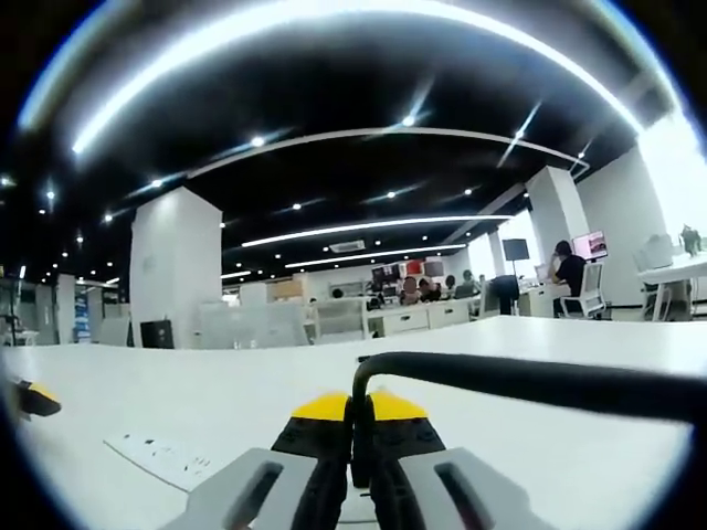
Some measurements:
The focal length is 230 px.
From this vantage point, how far off is the spot at x=165, y=321? Roughly is fine.
=> approximately 6ft
From this vantage point, how far off is the spot at x=308, y=97? Roughly is fine.
=> approximately 6ft
From this vantage point, how far off is the spot at x=328, y=202? Roughly is fine.
=> approximately 14ft
